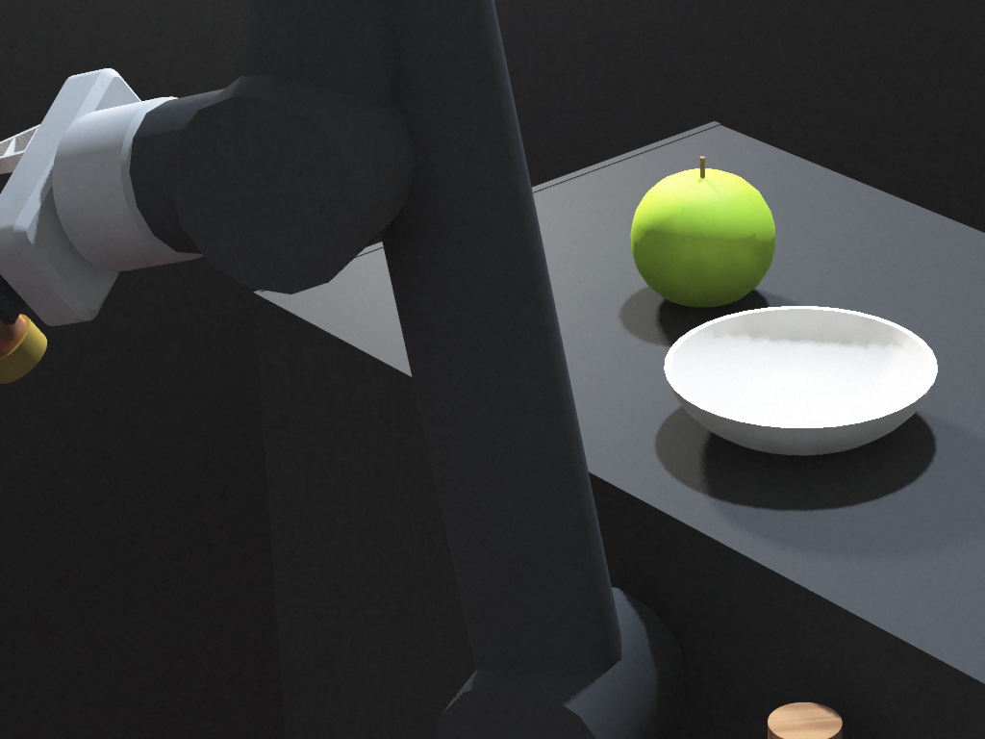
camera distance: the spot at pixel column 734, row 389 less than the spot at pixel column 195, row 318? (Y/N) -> Y
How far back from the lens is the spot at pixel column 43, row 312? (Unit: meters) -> The depth is 1.40 metres.
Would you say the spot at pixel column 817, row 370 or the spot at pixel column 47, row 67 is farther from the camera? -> It's the spot at pixel column 47, row 67.
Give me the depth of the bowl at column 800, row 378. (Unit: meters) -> 1.56 metres from the camera.
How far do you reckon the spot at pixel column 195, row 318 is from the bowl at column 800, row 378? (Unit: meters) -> Approximately 0.48 metres.
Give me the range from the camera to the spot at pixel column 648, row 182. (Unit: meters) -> The camera is 1.77 metres from the spot at pixel column 648, row 182.
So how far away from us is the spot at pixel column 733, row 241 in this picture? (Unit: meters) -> 1.60 metres or so.
